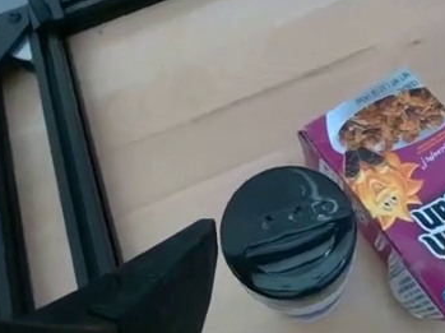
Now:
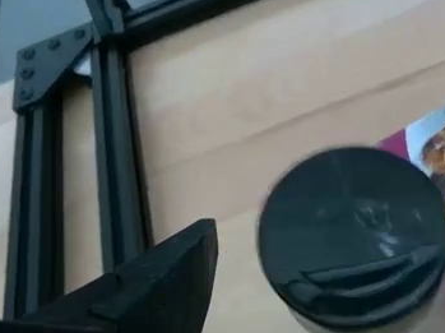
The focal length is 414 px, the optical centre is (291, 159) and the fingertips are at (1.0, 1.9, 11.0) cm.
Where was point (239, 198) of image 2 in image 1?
[190, 173]
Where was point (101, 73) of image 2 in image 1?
[43, 58]
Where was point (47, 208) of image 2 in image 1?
[3, 190]
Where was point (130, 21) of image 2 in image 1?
[68, 6]
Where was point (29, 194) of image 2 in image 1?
out of view
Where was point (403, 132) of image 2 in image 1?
[324, 117]
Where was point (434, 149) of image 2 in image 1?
[348, 131]
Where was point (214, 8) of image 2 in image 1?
out of view
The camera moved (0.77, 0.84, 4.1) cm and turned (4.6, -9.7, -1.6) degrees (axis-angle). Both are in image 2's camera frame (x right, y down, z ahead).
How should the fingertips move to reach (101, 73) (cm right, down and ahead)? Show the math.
In image 1: (43, 58)
Lens distortion: small
Without the rotation = (43, 58) rotated by (-4.6, 9.7, 1.6) degrees = (135, 94)
Shift in x = 135 - 101 = 34 px
Pixels from centre = 135 - 291 = -156 px
Depth = (focal length * move right - pixels from centre * move ahead) / shift = (414 * 0.77 - (-156) * 4.1) / 34 = (318.78 - (-639.6)) / 34 = 958.38 / 34 = 28.2 cm
Right of the camera ~ -13.1 cm
Down from the camera ~ -5.9 cm
From the fingertips = (right, down, depth) - fingertips = (-13.1, -5.9, 28.2) - (1.0, 1.9, 11.0) = (-14.1, -7.8, 17.2) cm
Is that point where the fingertips would close? no
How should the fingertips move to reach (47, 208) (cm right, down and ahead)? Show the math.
In image 1: (3, 190)
Lens distortion: small
Without the rotation = (3, 190) rotated by (-4.6, 9.7, 1.6) degrees = (94, 213)
Shift in x = 94 - 47 = 47 px
Pixels from centre = 94 - 291 = -197 px
Depth = (focal length * move right - pixels from centre * move ahead) / shift = (414 * 0.77 - (-197) * 4.1) / 47 = (318.78 - (-807.7)) / 47 = 1126.48 / 47 = 24.0 cm
Right of the camera ~ -14.3 cm
Down from the camera ~ 2.9 cm
From the fingertips = (right, down, depth) - fingertips = (-14.3, 2.9, 24.0) - (1.0, 1.9, 11.0) = (-15.3, 1.0, 13.0) cm
Is that point where the fingertips would close? no
